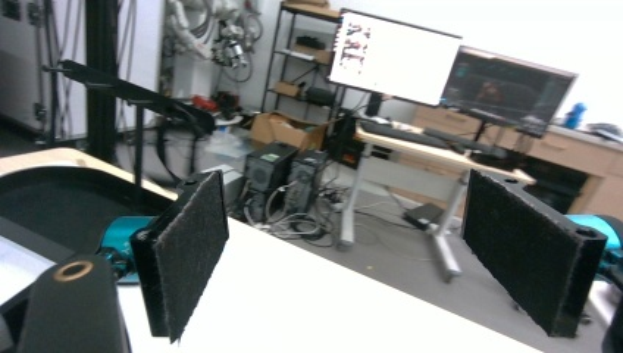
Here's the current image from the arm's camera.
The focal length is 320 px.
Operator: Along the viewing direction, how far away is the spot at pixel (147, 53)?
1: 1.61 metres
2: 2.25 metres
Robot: 2
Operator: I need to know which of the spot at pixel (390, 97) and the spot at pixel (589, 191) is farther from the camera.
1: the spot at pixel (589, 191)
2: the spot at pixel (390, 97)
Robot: 1
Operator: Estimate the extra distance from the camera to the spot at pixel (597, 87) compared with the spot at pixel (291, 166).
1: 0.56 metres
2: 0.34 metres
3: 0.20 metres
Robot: 1
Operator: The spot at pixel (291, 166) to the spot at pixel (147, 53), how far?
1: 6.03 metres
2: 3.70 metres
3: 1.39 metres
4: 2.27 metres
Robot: 3
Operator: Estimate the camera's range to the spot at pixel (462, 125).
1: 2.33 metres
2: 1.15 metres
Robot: 1
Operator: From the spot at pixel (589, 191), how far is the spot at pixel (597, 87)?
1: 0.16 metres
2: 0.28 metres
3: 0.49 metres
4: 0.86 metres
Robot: 4
